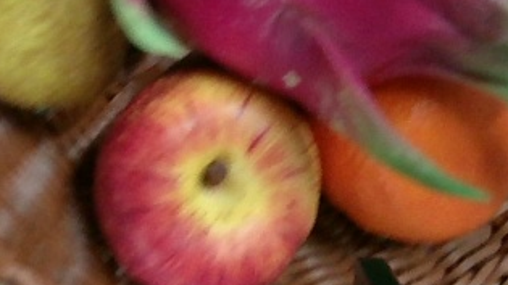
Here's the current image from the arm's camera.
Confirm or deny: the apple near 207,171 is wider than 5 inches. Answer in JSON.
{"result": false}

